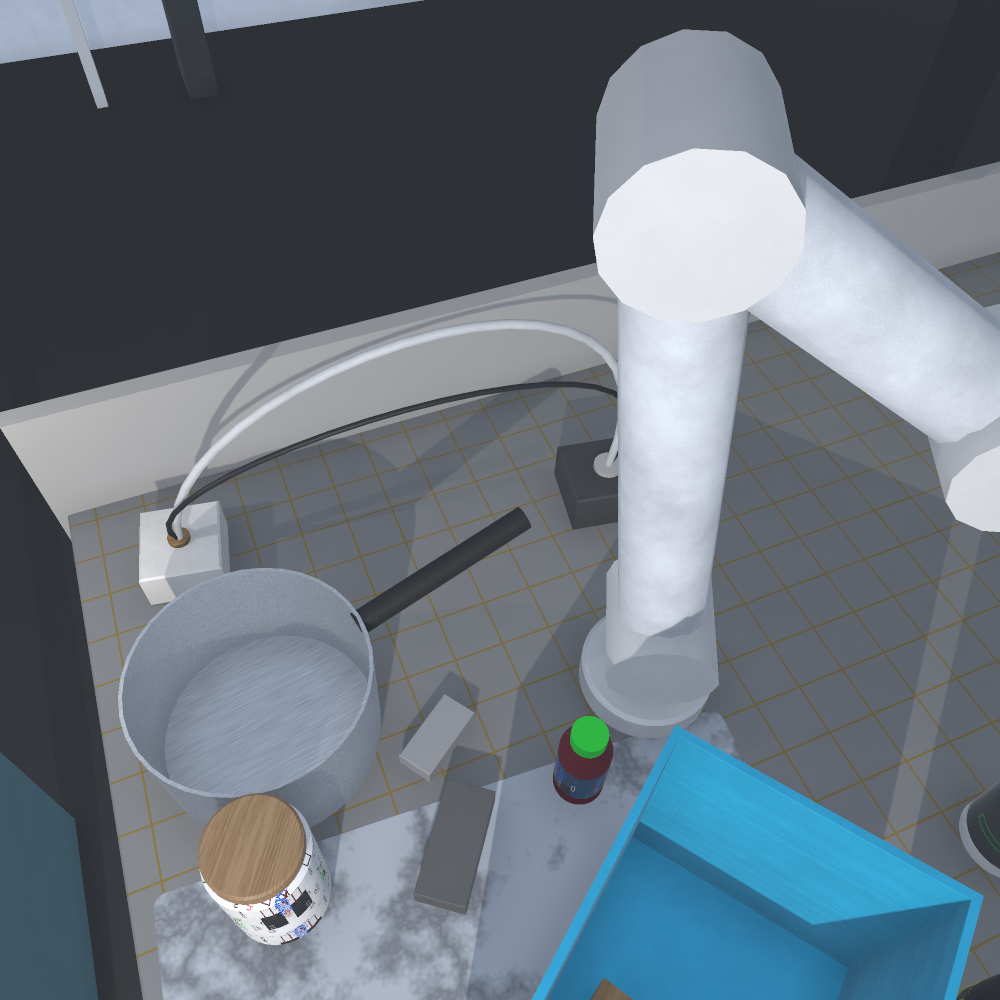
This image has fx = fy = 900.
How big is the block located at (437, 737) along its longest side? 2.8in
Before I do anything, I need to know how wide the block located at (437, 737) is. 1.4in
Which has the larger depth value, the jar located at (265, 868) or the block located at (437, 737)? the block
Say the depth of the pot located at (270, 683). 32.8in
